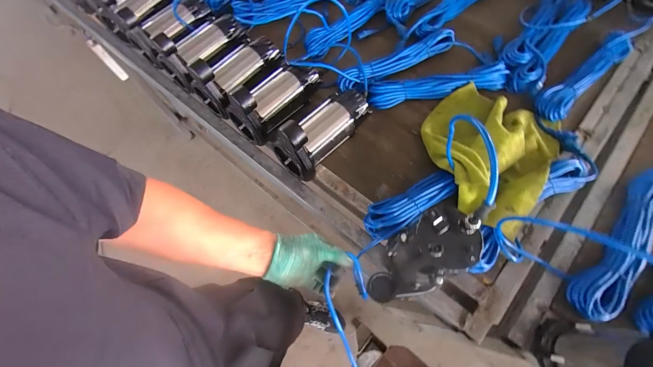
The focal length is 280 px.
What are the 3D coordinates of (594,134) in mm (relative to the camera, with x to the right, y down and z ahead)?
(668, -123, 692)

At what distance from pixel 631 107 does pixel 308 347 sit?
4.538 ft

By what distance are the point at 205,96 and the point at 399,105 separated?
50.0 cm

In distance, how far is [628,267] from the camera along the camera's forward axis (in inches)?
20.00

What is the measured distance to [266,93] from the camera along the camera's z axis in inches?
26.92

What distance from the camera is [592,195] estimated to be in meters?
0.632

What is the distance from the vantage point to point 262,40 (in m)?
0.748

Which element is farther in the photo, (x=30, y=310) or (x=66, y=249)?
(x=66, y=249)

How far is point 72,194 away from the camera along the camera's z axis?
225 millimetres

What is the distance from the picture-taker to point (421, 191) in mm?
604

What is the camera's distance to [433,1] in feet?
2.868

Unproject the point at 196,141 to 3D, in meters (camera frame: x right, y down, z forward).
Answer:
(-0.847, -0.273, 1.808)

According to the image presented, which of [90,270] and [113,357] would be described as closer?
[113,357]

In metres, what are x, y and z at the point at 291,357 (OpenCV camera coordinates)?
(-0.156, 0.772, 1.233)

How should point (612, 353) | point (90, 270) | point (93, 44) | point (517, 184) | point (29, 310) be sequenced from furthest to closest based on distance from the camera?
point (93, 44)
point (517, 184)
point (612, 353)
point (90, 270)
point (29, 310)

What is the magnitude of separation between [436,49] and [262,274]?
75.2cm

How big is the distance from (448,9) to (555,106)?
1.361ft

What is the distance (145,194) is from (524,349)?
2.299 feet

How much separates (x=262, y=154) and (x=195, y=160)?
1.373 metres

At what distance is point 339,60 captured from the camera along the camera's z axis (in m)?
0.820

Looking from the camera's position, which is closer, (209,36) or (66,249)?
(66,249)

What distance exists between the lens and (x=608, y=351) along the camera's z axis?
40.0cm

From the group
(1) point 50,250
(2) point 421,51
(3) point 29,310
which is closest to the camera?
(3) point 29,310
